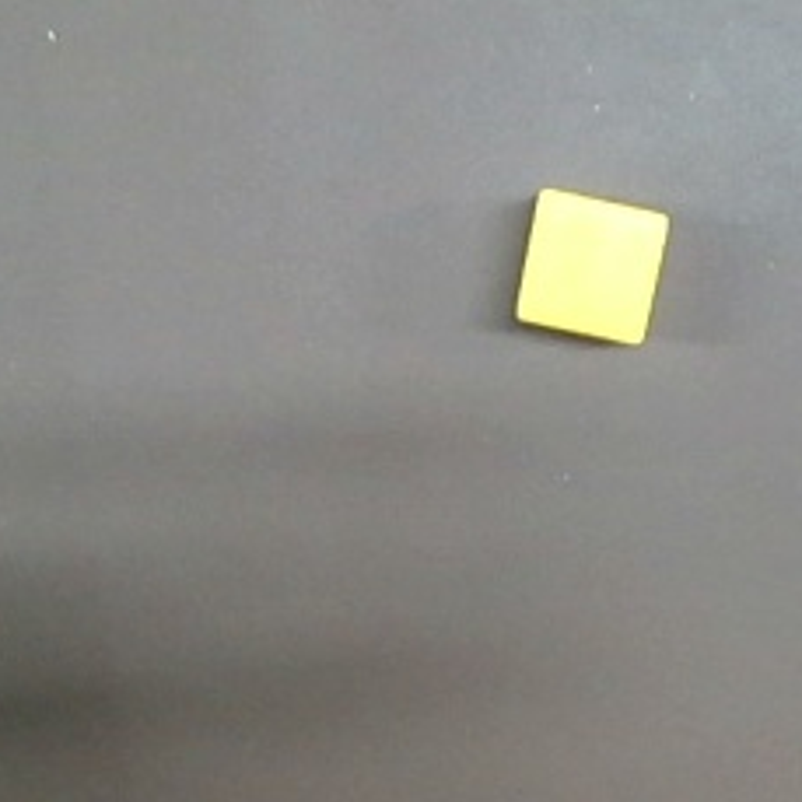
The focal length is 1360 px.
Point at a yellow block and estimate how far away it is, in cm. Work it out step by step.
Location: (597, 250)
Endpoints: (577, 334), (605, 201)
Apparent size = √((605 - 577)² + (334 - 201)²) = 136 px
Physical size ≈ 5.1 cm
Depth = focal length × physical size / apparent size = 1360 × 5.1 / 136 = 51.0 cm
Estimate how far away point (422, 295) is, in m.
0.563
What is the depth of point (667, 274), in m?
0.562
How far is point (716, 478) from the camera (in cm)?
58.4
